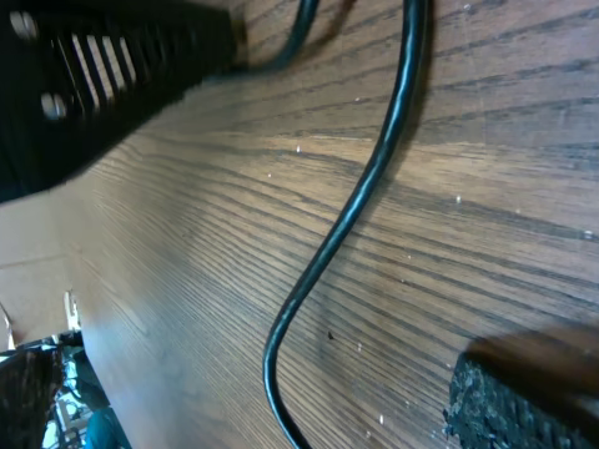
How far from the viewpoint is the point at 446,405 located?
0.11 m

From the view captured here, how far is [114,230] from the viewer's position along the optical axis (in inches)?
13.27

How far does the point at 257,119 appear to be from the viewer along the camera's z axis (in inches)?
5.70

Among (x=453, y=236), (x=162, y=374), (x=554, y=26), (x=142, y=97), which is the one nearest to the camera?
(x=554, y=26)

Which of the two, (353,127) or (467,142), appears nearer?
(467,142)

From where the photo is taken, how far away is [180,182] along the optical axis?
8.18 inches

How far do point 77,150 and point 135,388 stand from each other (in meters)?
0.37

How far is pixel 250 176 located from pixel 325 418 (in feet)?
0.31

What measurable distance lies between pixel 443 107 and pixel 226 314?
0.473 ft

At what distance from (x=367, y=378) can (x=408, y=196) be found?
0.201ft

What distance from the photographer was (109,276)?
15.48 inches

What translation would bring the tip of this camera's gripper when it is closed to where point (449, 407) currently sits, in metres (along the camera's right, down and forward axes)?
(0.047, 0.011, 0.011)

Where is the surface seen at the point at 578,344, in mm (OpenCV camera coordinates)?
(53, 23, 83)

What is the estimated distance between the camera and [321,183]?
0.13m

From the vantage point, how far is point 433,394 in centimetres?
11.1

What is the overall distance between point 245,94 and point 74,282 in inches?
22.67

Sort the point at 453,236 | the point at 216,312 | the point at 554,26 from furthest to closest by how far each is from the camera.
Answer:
the point at 216,312 → the point at 453,236 → the point at 554,26

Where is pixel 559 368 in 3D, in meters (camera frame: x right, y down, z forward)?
(0.052, 0.029, 0.086)

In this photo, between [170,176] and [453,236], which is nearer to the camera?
[453,236]

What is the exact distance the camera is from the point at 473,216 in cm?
9.3

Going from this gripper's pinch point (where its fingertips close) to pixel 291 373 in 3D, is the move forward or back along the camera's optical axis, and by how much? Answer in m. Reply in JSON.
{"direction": "forward", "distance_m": 0.070}

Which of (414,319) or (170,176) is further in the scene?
(170,176)

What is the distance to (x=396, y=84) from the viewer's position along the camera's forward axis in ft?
0.32

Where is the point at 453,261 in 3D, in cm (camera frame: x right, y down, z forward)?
(3.6, 0.9, 9.9)

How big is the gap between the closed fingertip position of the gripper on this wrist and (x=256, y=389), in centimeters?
10.7

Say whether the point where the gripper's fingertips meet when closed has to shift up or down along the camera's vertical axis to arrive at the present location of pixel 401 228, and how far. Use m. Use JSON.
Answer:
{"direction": "up", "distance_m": 0.033}

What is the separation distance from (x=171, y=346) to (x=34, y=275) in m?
0.57
